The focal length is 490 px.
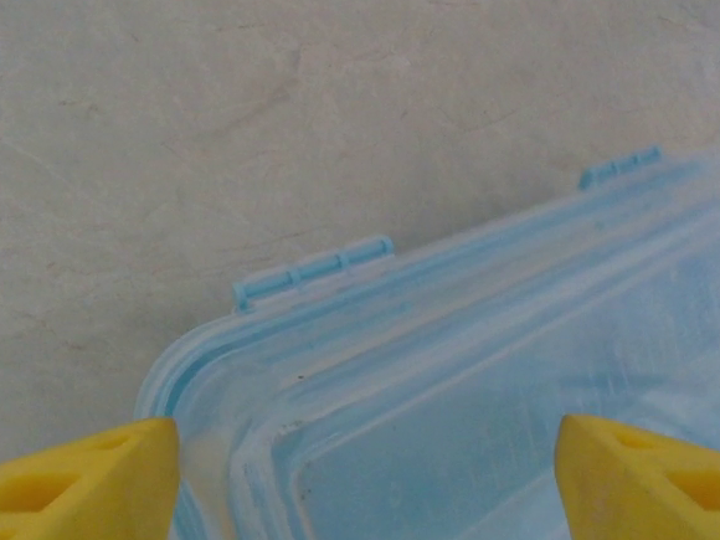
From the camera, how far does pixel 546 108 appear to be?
0.920 ft

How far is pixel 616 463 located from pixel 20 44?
211mm

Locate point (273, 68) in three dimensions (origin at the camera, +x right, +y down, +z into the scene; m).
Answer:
(-0.037, -0.086, 0.206)

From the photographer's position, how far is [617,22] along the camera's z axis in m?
0.319

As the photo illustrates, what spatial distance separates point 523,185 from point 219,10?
6.87 inches

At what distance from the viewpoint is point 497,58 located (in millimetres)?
266

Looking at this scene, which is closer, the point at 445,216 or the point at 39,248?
the point at 39,248

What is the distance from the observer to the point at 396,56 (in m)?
0.236

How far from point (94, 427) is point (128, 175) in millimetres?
90

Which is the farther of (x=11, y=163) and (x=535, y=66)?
(x=535, y=66)

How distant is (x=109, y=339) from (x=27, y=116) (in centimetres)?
8.2

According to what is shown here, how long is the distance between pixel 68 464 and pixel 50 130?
14.0 centimetres

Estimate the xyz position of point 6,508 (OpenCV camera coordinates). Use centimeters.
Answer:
(-5.0, 3.4, 6.9)

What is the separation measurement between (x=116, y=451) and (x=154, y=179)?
128 mm

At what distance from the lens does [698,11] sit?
366mm

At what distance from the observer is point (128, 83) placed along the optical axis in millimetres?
180

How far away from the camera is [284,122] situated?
0.674 feet

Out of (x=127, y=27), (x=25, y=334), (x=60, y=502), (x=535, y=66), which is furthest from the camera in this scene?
(x=535, y=66)

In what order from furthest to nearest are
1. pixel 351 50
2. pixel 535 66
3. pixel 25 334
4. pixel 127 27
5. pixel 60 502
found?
pixel 535 66, pixel 351 50, pixel 127 27, pixel 25 334, pixel 60 502

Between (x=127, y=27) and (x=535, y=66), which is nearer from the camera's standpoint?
(x=127, y=27)

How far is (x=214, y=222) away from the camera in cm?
19.0

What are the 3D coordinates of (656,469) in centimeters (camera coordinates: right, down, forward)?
(4.3, 2.9, 7.0)

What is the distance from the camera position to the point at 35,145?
0.545 feet
